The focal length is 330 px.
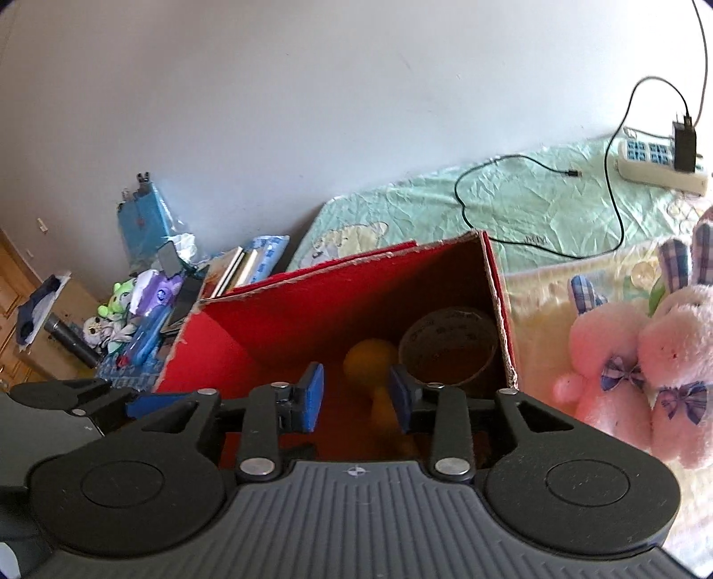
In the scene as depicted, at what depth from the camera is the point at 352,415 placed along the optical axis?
0.302 metres

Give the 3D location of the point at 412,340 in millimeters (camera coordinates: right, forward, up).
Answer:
(45, 281, -45)

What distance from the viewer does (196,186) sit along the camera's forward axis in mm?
741

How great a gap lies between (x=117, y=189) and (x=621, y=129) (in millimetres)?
1286

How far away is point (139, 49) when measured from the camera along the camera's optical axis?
0.480 m

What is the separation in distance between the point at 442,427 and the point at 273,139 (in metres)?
0.674

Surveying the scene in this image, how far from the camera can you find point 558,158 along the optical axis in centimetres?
46.7

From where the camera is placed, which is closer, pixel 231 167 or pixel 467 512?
pixel 467 512

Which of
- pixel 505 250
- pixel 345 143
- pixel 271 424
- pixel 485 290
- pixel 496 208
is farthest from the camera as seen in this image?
pixel 345 143

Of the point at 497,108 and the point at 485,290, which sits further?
the point at 497,108

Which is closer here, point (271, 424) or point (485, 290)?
point (271, 424)

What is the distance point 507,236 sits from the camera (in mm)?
394

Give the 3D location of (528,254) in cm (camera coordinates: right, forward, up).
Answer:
(20.2, 35.9, 4.0)

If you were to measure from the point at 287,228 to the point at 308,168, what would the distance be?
0.584ft

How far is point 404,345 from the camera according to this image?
27.2 cm

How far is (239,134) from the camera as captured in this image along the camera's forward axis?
0.623m

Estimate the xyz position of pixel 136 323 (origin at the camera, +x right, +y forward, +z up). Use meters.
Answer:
(-0.554, 0.688, -0.090)

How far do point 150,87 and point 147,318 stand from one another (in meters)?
0.545

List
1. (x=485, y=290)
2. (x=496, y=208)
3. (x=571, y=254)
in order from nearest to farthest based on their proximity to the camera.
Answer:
(x=485, y=290), (x=571, y=254), (x=496, y=208)

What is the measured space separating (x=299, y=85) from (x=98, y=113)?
0.630 m

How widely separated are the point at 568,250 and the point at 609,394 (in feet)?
0.693

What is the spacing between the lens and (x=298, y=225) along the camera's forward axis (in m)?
0.768

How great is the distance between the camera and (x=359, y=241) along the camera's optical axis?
0.528 metres
